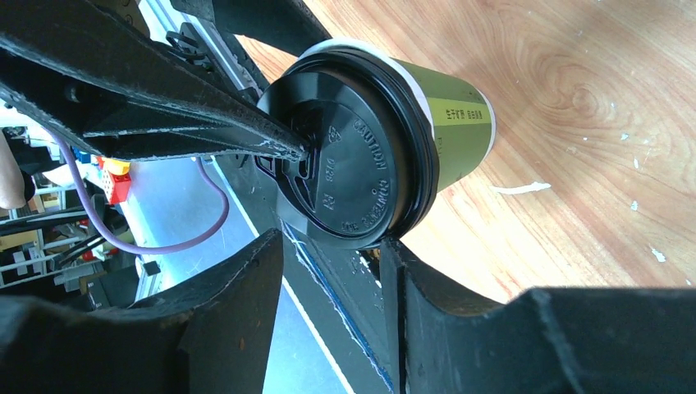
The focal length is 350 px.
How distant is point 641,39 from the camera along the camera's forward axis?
0.529ft

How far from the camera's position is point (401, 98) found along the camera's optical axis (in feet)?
0.396

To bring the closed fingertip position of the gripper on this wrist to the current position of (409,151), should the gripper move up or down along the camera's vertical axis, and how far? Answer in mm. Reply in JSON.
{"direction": "up", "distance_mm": 33}

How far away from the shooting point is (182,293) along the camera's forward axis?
3.19 inches

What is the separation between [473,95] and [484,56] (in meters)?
0.046

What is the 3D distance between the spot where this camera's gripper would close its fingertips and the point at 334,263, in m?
0.199

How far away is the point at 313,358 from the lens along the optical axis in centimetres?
39.4

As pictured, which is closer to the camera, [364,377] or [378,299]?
[378,299]

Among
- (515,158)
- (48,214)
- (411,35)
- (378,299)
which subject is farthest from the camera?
(48,214)

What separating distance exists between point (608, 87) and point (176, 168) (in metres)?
0.560

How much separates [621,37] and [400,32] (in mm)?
128

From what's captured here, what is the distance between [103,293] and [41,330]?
13.141 feet

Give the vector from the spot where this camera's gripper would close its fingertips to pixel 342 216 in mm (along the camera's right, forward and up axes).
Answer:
(5, -3, 9)

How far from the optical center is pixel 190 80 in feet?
0.356

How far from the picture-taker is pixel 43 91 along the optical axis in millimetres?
100

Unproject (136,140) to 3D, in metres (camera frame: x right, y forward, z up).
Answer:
(-0.085, 0.143, 0.022)

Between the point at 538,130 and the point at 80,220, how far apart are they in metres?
4.894

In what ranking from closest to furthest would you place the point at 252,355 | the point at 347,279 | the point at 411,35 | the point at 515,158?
1. the point at 252,355
2. the point at 515,158
3. the point at 411,35
4. the point at 347,279

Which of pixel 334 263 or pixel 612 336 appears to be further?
pixel 334 263

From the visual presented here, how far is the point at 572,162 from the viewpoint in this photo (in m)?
0.189

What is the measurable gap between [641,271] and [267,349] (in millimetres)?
187

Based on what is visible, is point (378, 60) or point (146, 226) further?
point (146, 226)

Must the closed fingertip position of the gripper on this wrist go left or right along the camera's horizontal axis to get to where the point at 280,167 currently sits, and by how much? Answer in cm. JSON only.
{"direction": "left", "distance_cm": 2.3}

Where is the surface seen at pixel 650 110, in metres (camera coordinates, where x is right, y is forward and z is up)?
(0.143, 0.163, 0.040)

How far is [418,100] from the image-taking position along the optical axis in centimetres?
12.3

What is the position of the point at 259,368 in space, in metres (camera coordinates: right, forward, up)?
(-0.027, 0.111, -0.055)

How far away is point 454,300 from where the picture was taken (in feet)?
0.246
